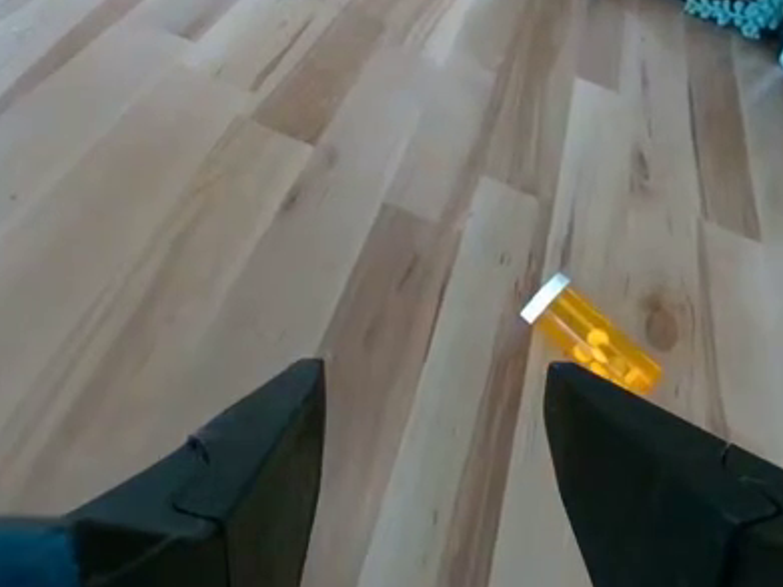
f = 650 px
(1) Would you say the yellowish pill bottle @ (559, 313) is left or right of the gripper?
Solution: Right.
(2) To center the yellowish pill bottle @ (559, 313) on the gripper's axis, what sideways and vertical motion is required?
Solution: Right 2.7 inches, down 2.4 inches.
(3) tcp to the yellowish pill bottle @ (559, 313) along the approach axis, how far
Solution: 7.1 inches.
